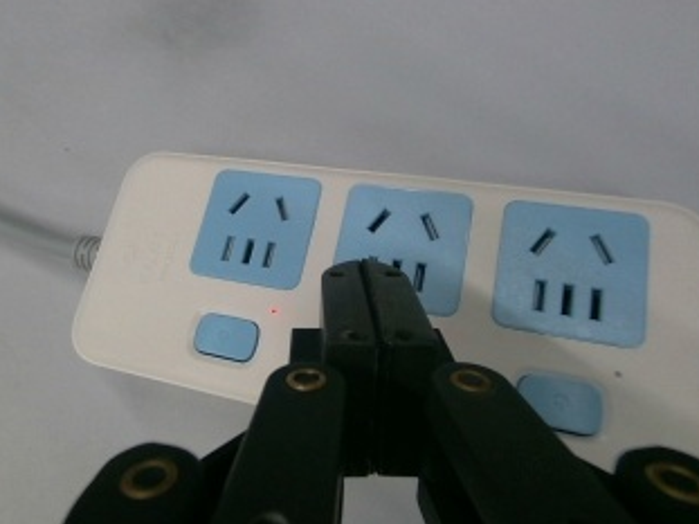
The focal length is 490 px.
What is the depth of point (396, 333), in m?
0.075
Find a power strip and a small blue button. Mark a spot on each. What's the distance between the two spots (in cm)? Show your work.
Power strip: pixel (563, 279), depth ≈ 11.9 cm
Small blue button: pixel (225, 336), depth ≈ 13.3 cm
Difference across the image ≈ 8.6 cm
Depth difference = 13.3 - 11.9 = 1.4 cm
Straight-line distance = √(difference across the image² + depth difference²) = √(8.6² + 1.4²) = 8.7 cm
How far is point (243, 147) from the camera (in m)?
0.186
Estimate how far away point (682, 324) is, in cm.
11.1
